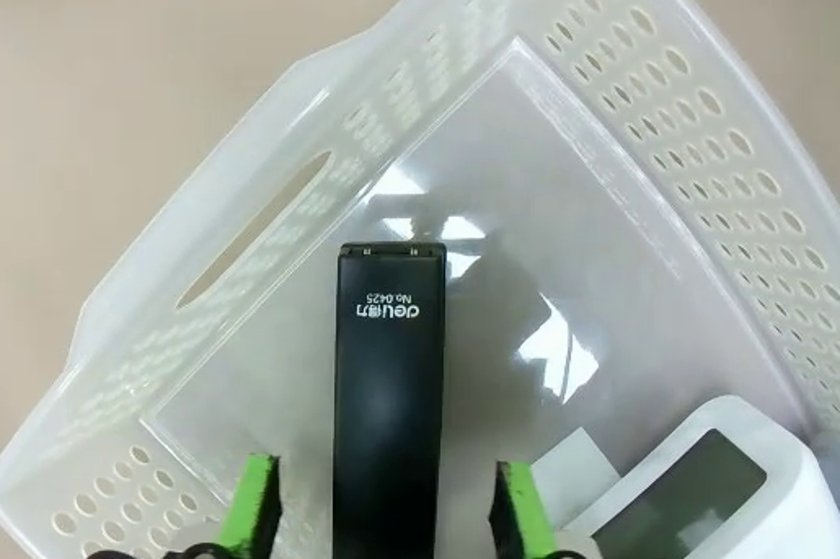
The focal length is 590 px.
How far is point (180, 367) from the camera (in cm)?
20.0
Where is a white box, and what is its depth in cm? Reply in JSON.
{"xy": [718, 515], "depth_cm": 12.8}
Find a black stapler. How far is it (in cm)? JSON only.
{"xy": [387, 444], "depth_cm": 15.0}
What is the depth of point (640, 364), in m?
0.17
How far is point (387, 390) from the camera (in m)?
0.15
